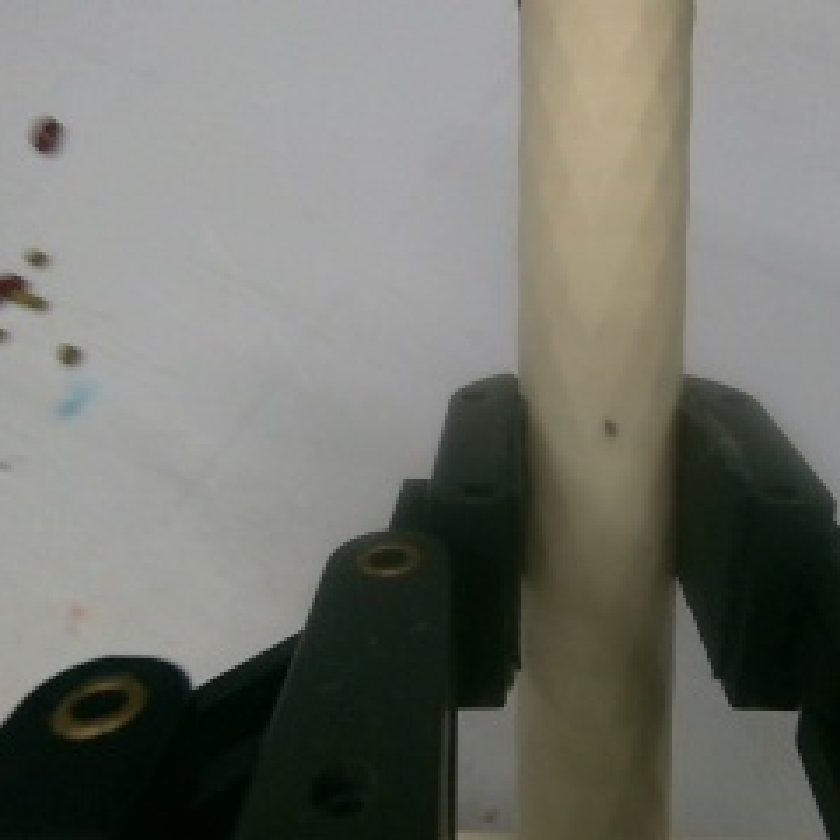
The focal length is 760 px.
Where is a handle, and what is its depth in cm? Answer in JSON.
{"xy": [600, 211], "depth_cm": 8.8}
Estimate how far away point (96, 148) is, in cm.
25.4
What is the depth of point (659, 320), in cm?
9.1
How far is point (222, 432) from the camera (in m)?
0.196
